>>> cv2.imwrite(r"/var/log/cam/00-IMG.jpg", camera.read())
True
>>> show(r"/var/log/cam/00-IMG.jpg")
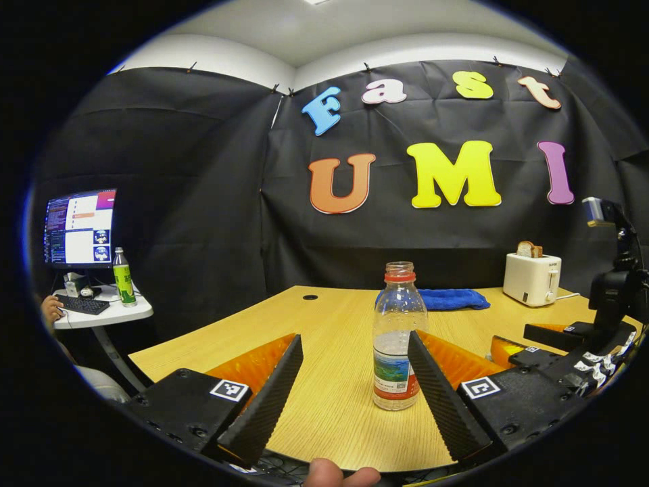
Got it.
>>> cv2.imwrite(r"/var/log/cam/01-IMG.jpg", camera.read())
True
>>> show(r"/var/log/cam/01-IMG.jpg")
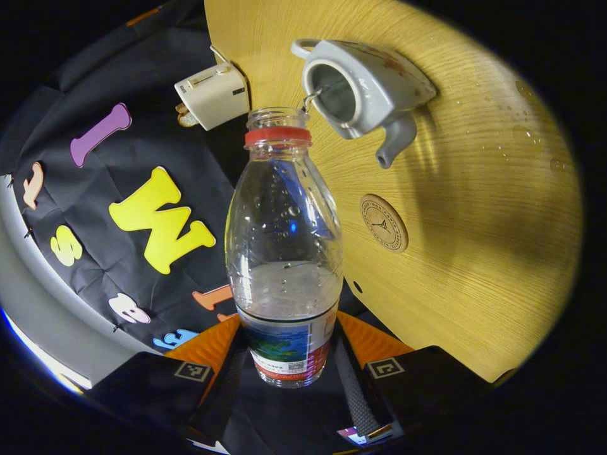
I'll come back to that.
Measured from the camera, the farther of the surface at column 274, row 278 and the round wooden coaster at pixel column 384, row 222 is the round wooden coaster at pixel column 384, row 222.
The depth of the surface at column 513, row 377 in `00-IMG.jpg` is 0.05 m.
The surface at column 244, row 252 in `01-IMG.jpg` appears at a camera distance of 0.09 m.
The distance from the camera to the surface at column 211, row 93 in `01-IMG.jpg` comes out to 0.28 m.
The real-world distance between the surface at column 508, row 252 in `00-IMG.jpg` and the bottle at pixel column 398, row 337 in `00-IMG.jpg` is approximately 0.68 m.
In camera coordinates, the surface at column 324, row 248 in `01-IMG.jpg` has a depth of 0.09 m.
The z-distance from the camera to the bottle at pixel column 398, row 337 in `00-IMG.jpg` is 0.17 m.
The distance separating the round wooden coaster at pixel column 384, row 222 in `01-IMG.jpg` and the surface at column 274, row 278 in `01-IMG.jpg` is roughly 0.24 m.
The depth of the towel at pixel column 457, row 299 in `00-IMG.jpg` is 0.49 m.
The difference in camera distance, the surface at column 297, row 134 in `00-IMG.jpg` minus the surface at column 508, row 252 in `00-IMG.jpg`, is 0.37 m.
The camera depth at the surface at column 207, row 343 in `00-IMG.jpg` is 0.35 m.
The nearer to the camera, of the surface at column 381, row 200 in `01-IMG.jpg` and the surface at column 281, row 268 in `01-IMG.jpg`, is the surface at column 281, row 268 in `01-IMG.jpg`.
